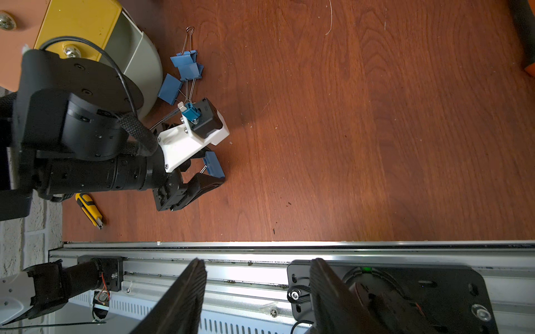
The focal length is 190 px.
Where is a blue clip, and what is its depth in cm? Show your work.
Pixel: (171, 85)
Edges: (165, 100), (175, 78)
Size in the image = sqrt((175 - 165)^2 + (100 - 78)^2) = 24 px
Physical size: about 4.9 cm
Depth = focal length * physical size / size in the image = 190 * 4.9 / 24 = 38.8 cm
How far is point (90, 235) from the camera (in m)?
0.493
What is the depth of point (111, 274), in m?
0.431
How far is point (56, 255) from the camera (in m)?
0.567
